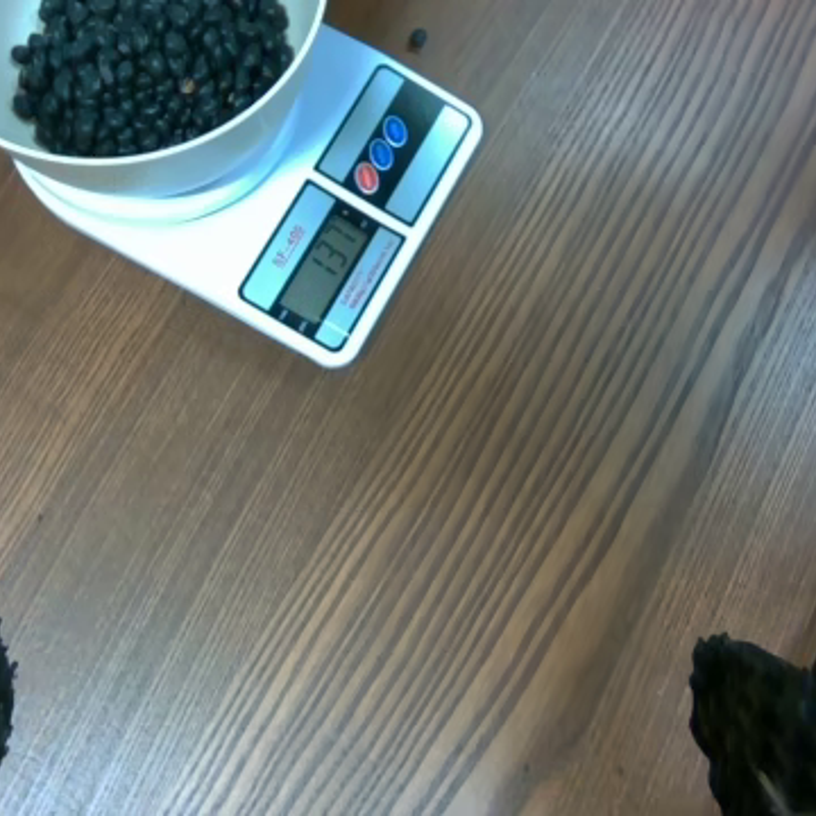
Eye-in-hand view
- Lateral offset direction of the display at (x=338, y=241) relative to the TCP: left or right? Tell me briefly.
- Hmm, left.
- Would the gripper have to move left or right to meet the scale at (x=289, y=241)? Tell me briefly.
- Left for the scale at (x=289, y=241).
- How far should I advance the hand so its fingertips are level with the scale at (x=289, y=241) (centimetres)? Tell me briefly.
- Approx. 27.2 cm.
- How far should the end effector advance along its axis to be level with the display at (x=338, y=241) (centimetres)? Tell me briefly.
- Looks like 27.6 cm.
